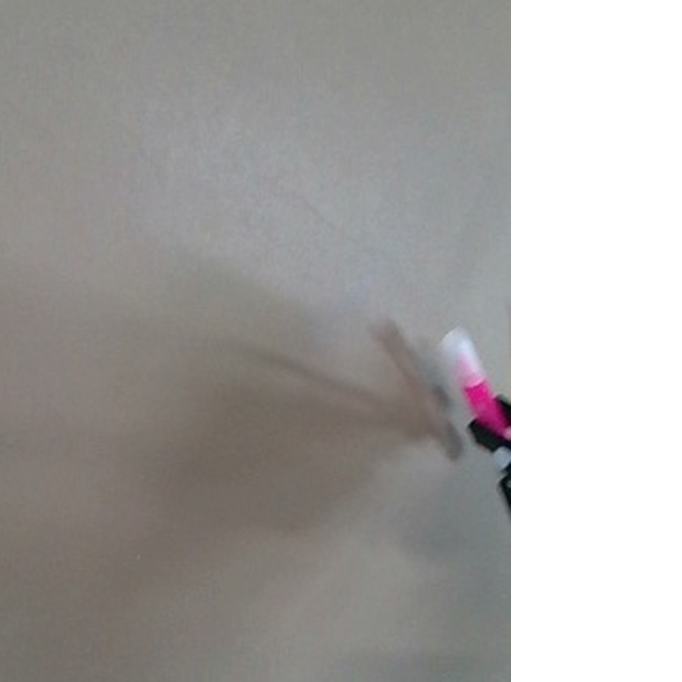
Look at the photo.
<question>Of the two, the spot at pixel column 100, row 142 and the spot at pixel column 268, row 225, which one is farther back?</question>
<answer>The spot at pixel column 268, row 225</answer>
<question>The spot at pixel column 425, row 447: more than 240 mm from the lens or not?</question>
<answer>Yes</answer>
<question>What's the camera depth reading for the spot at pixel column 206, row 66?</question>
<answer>Approx. 367 mm</answer>
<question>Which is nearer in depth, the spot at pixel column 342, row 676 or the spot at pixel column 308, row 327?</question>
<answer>The spot at pixel column 308, row 327</answer>
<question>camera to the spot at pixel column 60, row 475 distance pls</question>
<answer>Approx. 368 mm</answer>
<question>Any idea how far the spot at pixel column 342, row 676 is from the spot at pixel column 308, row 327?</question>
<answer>Approx. 251 mm</answer>
